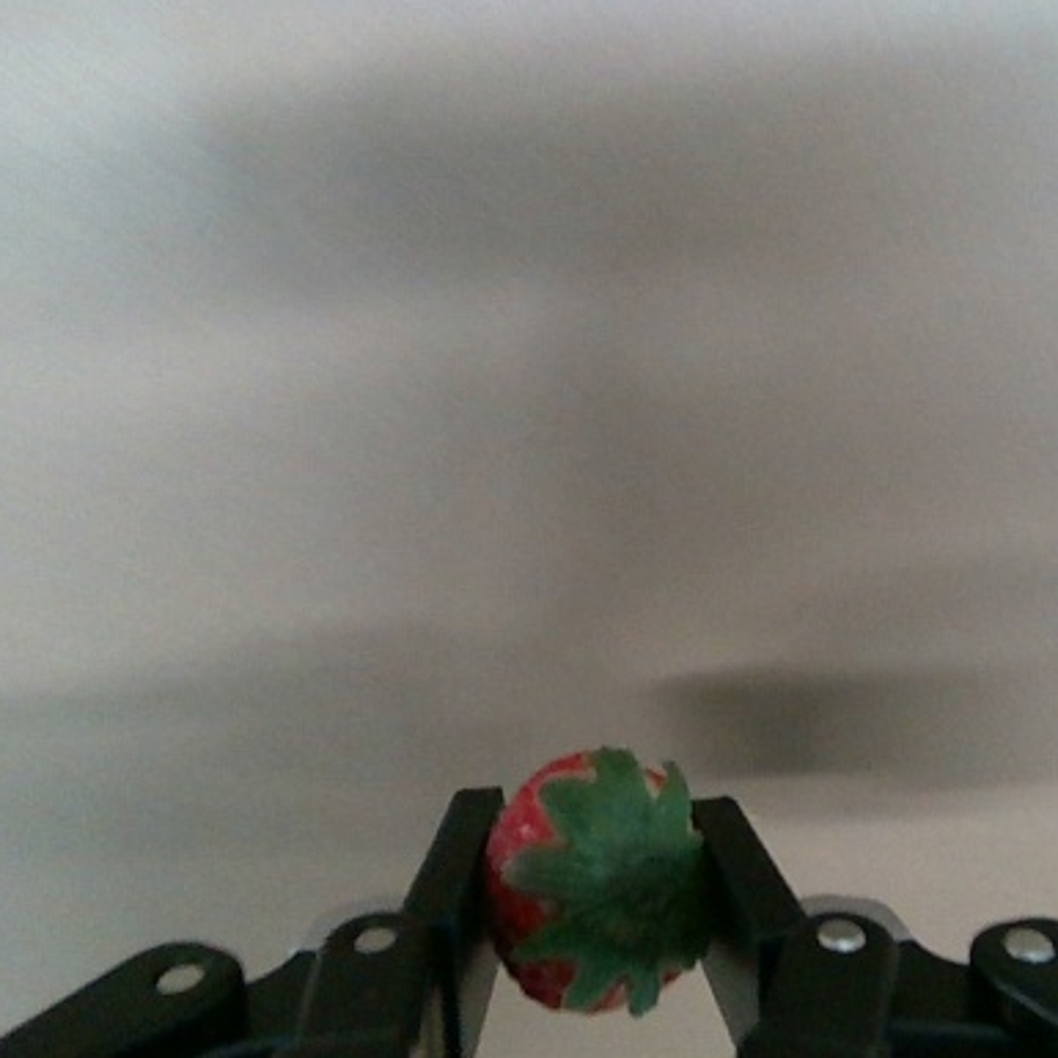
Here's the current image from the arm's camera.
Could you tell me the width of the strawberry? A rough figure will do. Around 1 inch
